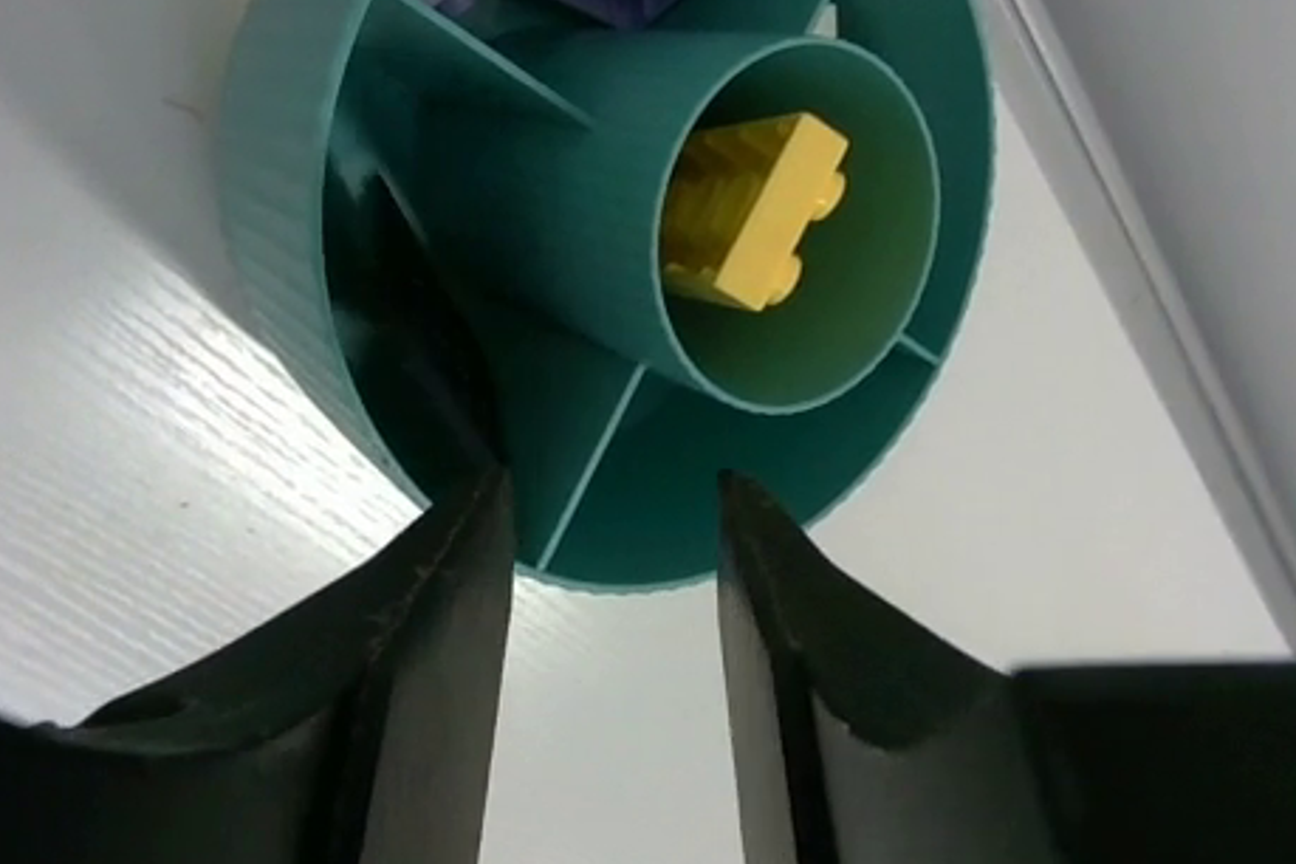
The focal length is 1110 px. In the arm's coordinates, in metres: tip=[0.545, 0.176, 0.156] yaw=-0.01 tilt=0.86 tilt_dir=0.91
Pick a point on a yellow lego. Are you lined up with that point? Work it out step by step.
Yellow lego: at (758, 179)
Where the gripper would land, going straight down: (370, 371)
Gap right in the image ≈ 0.042 m
Gap up in the image ≈ 0.038 m
Image right, in the arm's axes = (cos(yaw), sin(yaw)) = (cos(-0.01), sin(-0.01)) = (1.000, -0.010)
Image up, in the arm's axes = (-sin(yaw), cos(yaw)) = (0.010, 1.000)
Move = gap right × image right + gap up × image up = 0.042 × (1.000, -0.010) + 0.038 × (0.010, 1.000) = (0.042, 0.038) m
New position = tip + move = (0.545, 0.176) + (0.042, 0.038) = (0.587, 0.214) m
Length of the move = √(0.042² + 0.038²) = 0.057 m
Lined up (within 0.02 m)? 0.057 ≥ 0.02, so no
